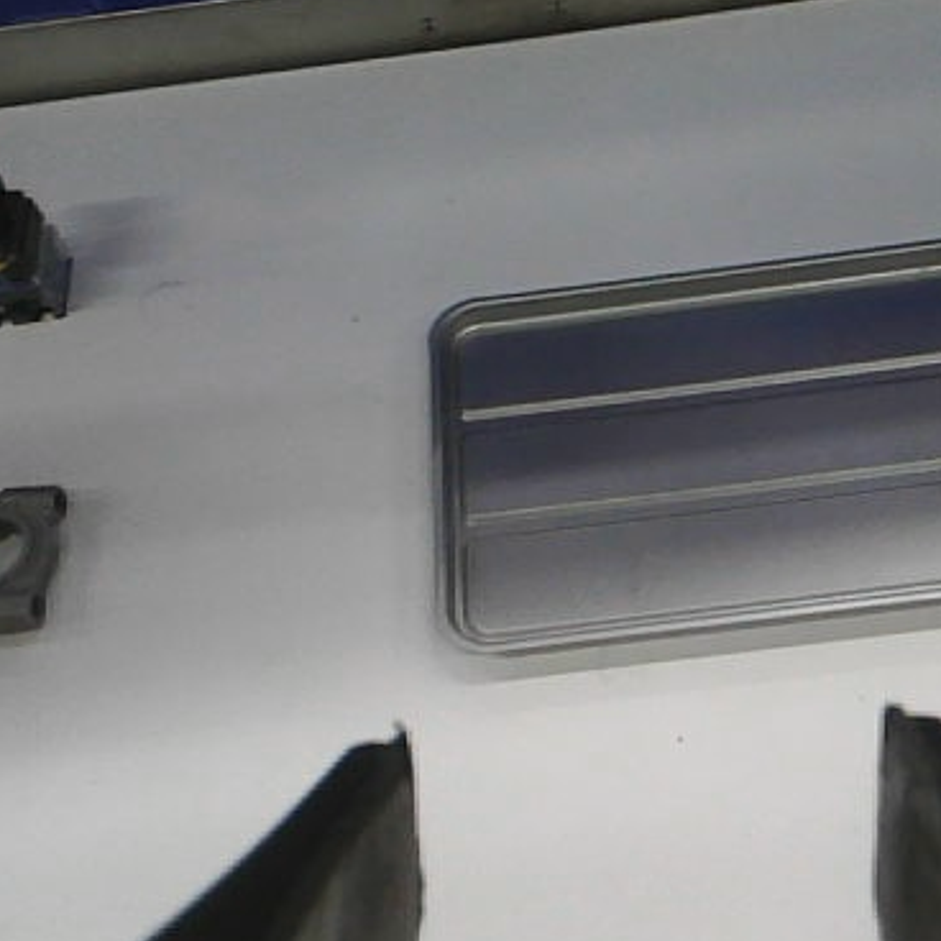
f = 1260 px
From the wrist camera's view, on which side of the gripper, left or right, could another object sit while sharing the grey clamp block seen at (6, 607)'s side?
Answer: Left.
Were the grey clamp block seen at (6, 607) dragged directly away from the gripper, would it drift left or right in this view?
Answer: Left.
